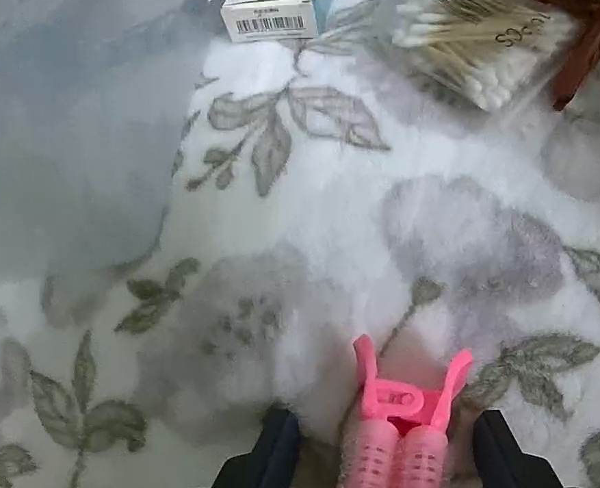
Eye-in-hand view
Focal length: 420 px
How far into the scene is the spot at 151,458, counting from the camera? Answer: Maybe 12.1 cm.
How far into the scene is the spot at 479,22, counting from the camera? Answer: Maybe 14.7 cm.
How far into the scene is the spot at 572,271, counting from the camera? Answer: Maybe 11.8 cm.
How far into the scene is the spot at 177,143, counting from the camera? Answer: Maybe 17.5 cm.
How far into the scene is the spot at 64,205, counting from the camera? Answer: Maybe 17.8 cm.
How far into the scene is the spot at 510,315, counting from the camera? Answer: Maybe 11.7 cm.
